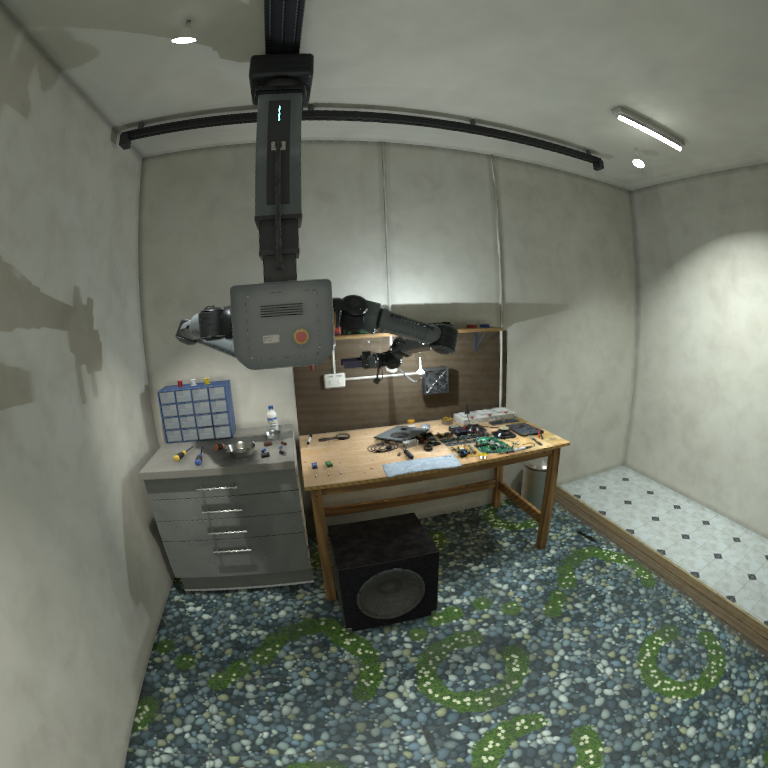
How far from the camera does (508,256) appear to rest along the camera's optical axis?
2.335m

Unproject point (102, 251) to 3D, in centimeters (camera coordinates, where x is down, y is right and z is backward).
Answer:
(-61.4, -130.4, -134.0)

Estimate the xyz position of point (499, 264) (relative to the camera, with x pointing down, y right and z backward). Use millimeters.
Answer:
(-781, 755, -2314)

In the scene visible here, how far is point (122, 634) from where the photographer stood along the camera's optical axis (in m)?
1.062

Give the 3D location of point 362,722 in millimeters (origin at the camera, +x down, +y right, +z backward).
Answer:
(1277, -81, -1024)

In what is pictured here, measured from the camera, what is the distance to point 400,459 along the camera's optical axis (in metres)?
1.823

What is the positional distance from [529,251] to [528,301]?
35.1cm

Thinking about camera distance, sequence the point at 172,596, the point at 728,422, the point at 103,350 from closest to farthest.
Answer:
the point at 103,350, the point at 172,596, the point at 728,422

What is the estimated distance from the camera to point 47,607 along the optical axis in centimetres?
68.2

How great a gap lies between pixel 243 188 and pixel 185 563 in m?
2.079

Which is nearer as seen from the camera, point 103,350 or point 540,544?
point 103,350

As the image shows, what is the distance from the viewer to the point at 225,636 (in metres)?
1.435

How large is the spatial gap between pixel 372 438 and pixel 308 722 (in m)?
1.506

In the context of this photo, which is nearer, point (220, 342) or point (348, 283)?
point (220, 342)

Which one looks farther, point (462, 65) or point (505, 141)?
point (505, 141)

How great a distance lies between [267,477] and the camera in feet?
5.443

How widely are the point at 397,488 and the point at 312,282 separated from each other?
5.535 ft

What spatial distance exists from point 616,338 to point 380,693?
2.954 metres

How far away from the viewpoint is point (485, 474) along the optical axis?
102.56 inches

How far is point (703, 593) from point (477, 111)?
2856 millimetres

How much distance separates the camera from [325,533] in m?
1.661

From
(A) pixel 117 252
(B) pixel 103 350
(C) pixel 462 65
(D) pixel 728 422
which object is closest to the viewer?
(C) pixel 462 65

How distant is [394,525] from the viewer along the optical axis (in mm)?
1759
